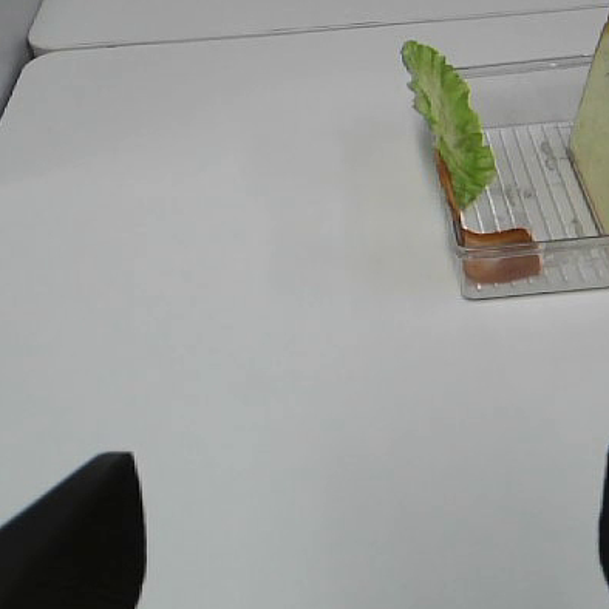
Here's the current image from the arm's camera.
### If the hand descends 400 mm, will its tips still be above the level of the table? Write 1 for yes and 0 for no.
0

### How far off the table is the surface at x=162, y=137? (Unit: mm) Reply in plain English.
Its height is 0 mm.

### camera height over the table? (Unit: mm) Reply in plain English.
The camera is at 359 mm.

